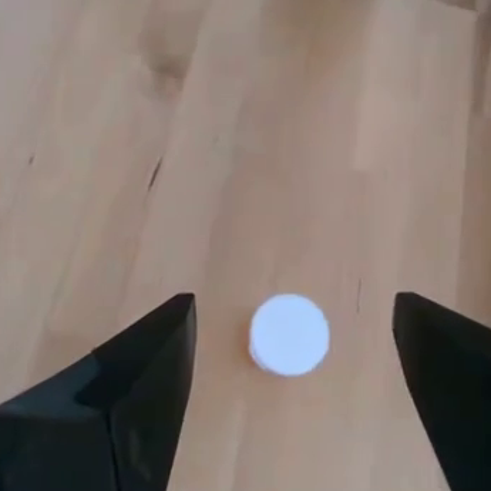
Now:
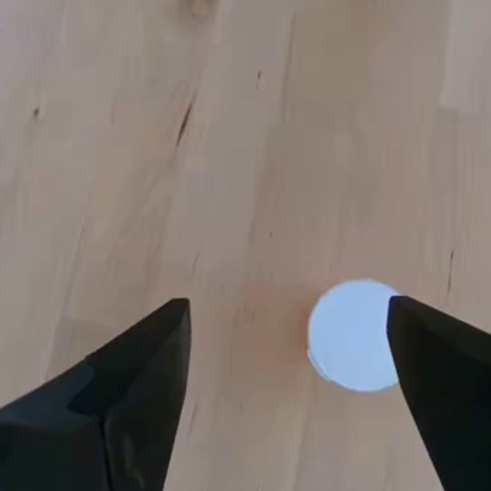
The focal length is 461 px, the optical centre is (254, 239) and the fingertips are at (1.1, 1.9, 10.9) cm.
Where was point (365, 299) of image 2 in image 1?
[299, 310]
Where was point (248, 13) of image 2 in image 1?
[208, 91]
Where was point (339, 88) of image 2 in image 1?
[277, 153]
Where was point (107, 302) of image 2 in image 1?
[84, 315]
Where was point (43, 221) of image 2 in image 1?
[32, 248]
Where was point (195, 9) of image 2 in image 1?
[167, 85]
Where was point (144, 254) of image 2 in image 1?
[117, 275]
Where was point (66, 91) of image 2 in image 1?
[56, 144]
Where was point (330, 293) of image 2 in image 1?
[266, 306]
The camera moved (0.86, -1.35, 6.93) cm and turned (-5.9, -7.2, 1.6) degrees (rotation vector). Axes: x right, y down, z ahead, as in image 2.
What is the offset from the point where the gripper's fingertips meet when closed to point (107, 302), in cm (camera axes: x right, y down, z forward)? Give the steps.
Same point in image 1: (84, 315)
Lens distortion: small
With the camera's turn undone = (84, 315) rotated by (5.9, 7.2, -1.6) degrees = (150, 269)
Shift in x = 150 - 107 = 43 px
Pixels from centre = 150 - 254 = -104 px
Depth = (focal length · move right - pixels from centre · move ahead) / shift = (461 · 0.86 - (-104) · 6.93) / 43 = (396.46 - (-720.72)) / 43 = 1117.18 / 43 = 26.0 cm
Right of the camera = (x - centre x) · depth / focal length = (107 - 254) · 26.0 / 461 = -8.3 cm
Down from the camera = (y - centre y) · depth / focal length = (302 - 239) · 26.0 / 461 = 3.6 cm
Offset = (right, down, depth) - fingertips = (-8.3, 3.6, 26.0) - (1.1, 1.9, 10.9) = (-9.4, 1.7, 15.1) cm
If I closed now, would that point be between the fingertips? no
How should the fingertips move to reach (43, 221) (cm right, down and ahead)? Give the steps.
Same point in image 1: (32, 248)
Lens distortion: small
With the camera's turn undone = (32, 248) rotated by (5.9, 7.2, -1.6) degrees = (99, 206)
Shift in x = 99 - 43 = 56 px
Pixels from centre = 99 - 254 = -155 px
Depth = (focal length · move right - pixels from centre · move ahead) / shift = (461 · 0.86 - (-155) · 6.93) / 56 = (396.46 - (-1074.15)) / 56 = 1470.61 / 56 = 26.3 cm
Right of the camera = (x - centre x) · depth / focal length = (43 - 254) · 26.3 / 461 = -12.0 cm
Down from the camera = (y - centre y) · depth / focal length = (221 - 239) · 26.3 / 461 = -1.0 cm
Offset = (right, down, depth) - fingertips = (-12.0, -1.0, 26.3) - (1.1, 1.9, 10.9) = (-13.1, -2.9, 15.4) cm
If I closed now, would that point be between the fingertips? no
